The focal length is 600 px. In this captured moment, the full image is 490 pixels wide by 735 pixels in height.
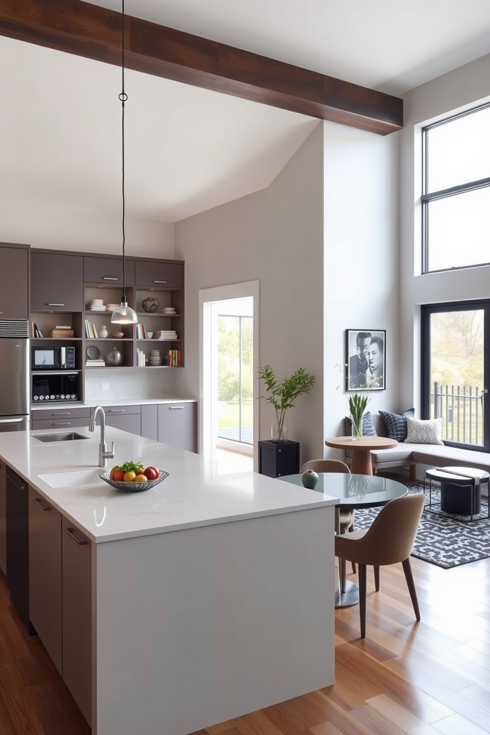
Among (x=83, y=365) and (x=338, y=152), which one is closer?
(x=338, y=152)

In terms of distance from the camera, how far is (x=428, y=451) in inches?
238

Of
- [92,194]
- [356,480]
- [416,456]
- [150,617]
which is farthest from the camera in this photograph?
[92,194]

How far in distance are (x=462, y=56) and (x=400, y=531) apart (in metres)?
4.95

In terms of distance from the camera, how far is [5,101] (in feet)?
17.4

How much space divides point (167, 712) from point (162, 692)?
8 cm

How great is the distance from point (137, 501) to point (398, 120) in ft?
18.4

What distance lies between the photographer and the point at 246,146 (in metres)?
6.29

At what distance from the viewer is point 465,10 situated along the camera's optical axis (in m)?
4.93

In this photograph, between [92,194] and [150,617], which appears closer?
[150,617]

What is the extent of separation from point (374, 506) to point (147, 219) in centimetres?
637

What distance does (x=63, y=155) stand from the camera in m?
6.36

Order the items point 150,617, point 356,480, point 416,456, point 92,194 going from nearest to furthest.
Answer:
point 150,617 → point 356,480 → point 416,456 → point 92,194

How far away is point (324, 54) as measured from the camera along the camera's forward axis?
540 cm

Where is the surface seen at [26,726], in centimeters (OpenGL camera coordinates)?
(-84, -138, -231)

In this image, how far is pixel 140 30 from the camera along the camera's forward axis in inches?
184

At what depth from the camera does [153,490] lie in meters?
2.70

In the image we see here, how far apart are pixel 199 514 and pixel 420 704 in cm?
121

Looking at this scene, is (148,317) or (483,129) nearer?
(483,129)

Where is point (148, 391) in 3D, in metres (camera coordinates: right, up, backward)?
(-1.34, -0.34, -8.41)

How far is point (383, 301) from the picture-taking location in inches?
264

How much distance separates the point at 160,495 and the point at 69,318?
5539mm

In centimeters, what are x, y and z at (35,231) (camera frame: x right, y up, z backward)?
(-261, 168, -748)
